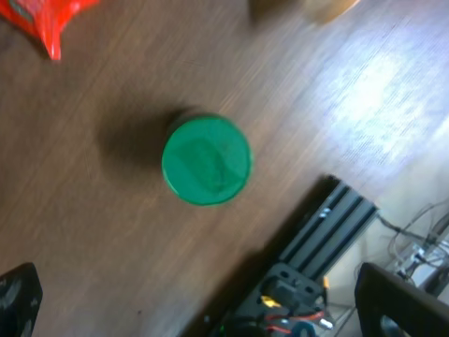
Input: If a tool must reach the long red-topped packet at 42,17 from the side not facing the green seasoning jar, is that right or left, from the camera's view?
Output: left
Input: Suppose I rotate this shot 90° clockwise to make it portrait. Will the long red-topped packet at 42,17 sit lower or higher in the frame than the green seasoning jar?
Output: higher
